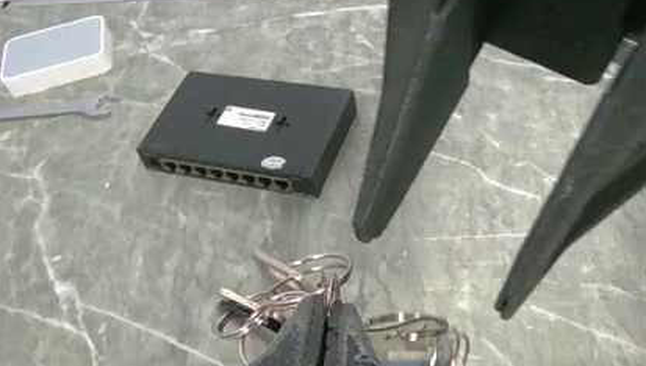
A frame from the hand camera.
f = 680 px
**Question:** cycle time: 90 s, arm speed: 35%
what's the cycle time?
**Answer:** the cycle time is 90 s.

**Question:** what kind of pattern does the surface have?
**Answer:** it's a grey-green stone look with pale, marble-like veins running across it.

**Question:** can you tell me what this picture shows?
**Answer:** a gripper is at a bunch of keys on metal rings on a marbled surface, with a black network switch, a wrench and a white box with a blue-grey top nearby.

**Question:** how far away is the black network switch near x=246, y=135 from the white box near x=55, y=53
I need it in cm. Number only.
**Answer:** 25.7

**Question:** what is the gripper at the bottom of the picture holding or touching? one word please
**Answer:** keys

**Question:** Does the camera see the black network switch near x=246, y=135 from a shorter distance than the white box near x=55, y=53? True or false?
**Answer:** true

